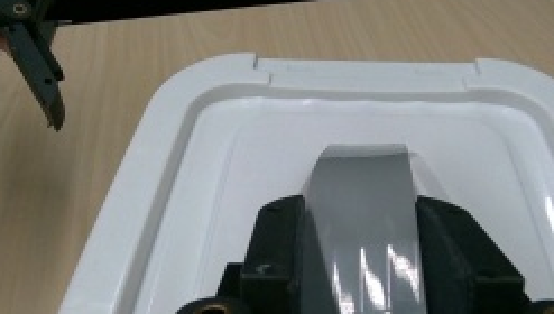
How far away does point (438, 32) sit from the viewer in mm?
458

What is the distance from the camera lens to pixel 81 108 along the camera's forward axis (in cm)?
39.8

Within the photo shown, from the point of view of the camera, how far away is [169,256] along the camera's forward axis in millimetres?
141

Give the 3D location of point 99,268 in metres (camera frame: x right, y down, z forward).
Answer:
(-0.045, 0.029, 0.126)

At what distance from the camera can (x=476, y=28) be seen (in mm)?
461

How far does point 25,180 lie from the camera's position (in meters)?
0.347

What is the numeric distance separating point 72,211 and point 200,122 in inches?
7.00

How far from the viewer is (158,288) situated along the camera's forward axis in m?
0.130

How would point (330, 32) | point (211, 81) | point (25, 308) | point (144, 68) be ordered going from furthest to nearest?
point (330, 32) > point (144, 68) > point (25, 308) > point (211, 81)

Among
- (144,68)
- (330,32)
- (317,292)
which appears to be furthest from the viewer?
(330,32)

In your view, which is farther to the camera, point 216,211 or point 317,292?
point 216,211

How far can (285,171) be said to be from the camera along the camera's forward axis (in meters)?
0.171

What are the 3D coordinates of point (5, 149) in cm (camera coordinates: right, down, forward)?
(-19.7, -0.5, 36.9)

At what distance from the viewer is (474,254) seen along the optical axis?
2.95 inches

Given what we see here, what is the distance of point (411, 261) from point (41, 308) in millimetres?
257

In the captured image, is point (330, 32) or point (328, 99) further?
point (330, 32)

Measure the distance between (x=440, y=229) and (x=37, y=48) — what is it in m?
0.196

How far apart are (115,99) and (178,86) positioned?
0.745 ft

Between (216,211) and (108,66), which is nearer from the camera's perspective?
(216,211)

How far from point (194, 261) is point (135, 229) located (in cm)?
1.9

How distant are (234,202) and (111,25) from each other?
1.225 ft

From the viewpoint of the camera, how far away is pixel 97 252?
132 millimetres

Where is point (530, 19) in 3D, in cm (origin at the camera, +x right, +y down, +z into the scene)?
(24.8, -13.5, 47.1)
